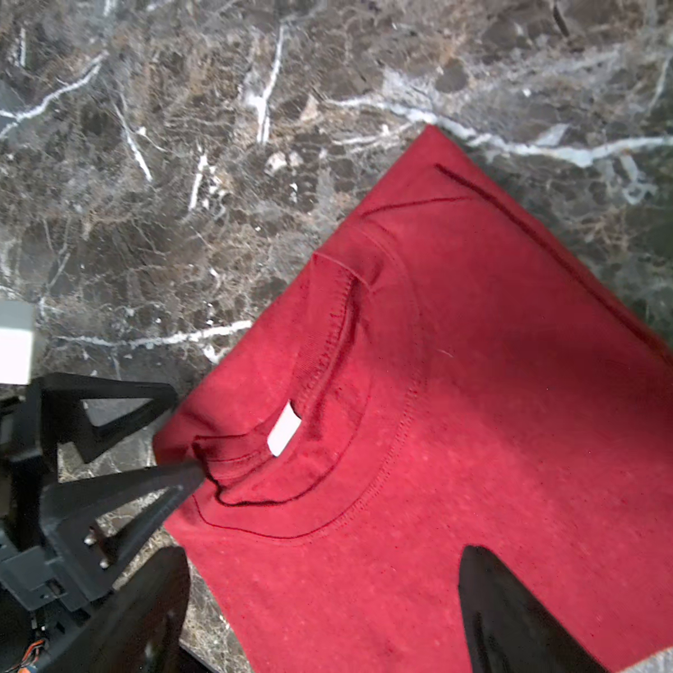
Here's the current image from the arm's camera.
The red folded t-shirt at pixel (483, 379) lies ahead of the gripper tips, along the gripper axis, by 9.3 centimeters.
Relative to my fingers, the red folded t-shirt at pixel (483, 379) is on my right.
